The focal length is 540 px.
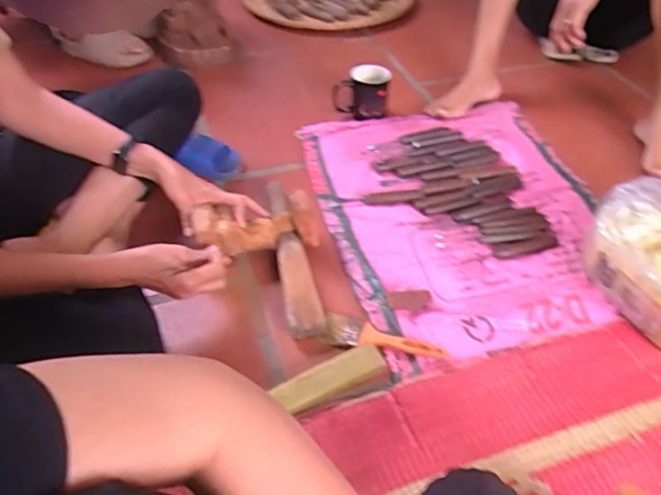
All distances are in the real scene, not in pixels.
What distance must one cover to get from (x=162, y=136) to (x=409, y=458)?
0.644 meters

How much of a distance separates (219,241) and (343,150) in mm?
369

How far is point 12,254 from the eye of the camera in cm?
64.2

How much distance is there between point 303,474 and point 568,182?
837mm

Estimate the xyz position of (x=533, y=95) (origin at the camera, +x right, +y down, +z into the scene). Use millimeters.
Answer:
(458, -342, 1187)

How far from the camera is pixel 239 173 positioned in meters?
1.009

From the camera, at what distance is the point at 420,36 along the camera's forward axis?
1.422 m

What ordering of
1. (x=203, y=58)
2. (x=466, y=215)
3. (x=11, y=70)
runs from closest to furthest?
1. (x=11, y=70)
2. (x=466, y=215)
3. (x=203, y=58)

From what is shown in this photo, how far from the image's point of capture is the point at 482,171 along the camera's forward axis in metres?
0.997

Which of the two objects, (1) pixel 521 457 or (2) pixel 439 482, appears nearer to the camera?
(2) pixel 439 482

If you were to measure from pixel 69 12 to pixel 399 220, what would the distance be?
782mm

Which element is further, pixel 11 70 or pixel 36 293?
pixel 11 70

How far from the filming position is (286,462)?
308 mm

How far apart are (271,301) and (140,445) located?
534 millimetres

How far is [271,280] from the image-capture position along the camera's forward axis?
815mm

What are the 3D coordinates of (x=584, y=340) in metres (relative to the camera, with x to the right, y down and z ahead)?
(0.353, 0.130, 0.729)

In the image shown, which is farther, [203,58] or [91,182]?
[203,58]

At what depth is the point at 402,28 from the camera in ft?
4.760

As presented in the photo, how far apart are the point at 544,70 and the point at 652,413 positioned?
35.40 inches

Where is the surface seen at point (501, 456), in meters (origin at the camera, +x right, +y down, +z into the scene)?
(0.200, 0.245, 0.620)

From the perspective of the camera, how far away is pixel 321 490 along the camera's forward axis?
309 mm

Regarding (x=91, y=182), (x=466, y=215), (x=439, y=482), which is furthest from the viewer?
(x=466, y=215)

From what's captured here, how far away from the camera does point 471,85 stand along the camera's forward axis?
114.1cm
